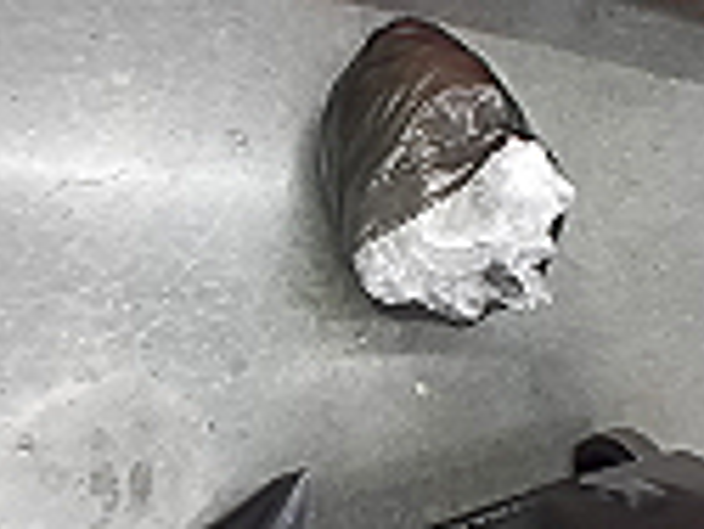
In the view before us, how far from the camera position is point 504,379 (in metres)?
0.805

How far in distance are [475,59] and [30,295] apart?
1.959 ft

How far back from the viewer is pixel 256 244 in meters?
0.703

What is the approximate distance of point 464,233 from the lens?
0.520m

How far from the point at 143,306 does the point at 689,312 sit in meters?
0.992

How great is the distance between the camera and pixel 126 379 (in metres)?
0.630

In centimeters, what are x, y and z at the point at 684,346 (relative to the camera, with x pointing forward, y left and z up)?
(96.5, -65.3, -16.1)

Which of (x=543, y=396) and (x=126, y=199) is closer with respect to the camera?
(x=126, y=199)

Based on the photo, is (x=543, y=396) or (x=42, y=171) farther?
(x=543, y=396)

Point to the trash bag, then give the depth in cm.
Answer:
[425,154], 52.4 cm

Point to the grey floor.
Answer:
(121, 267)

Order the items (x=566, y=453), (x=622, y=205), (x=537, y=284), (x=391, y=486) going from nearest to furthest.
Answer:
(x=537, y=284) → (x=391, y=486) → (x=566, y=453) → (x=622, y=205)

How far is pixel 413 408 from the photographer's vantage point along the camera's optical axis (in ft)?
2.441

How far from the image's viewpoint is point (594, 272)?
2.991ft

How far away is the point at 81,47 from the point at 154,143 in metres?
0.145

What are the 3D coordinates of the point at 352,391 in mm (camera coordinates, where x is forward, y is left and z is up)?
(716, -1, -178)

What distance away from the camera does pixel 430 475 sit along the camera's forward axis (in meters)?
0.736

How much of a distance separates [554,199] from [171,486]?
547 millimetres

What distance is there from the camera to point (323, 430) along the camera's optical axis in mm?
695
